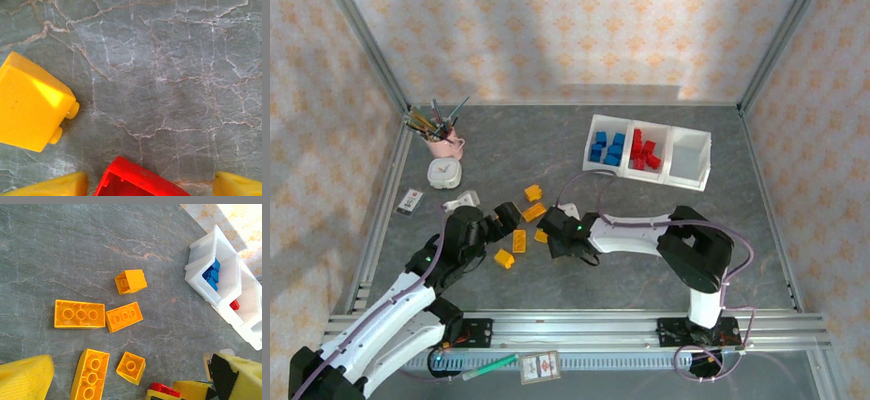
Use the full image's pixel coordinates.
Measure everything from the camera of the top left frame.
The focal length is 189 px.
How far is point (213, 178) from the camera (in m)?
0.10
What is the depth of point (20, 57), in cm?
9.0
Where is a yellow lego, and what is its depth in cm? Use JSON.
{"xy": [30, 109], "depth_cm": 7.9}
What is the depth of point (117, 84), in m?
0.10
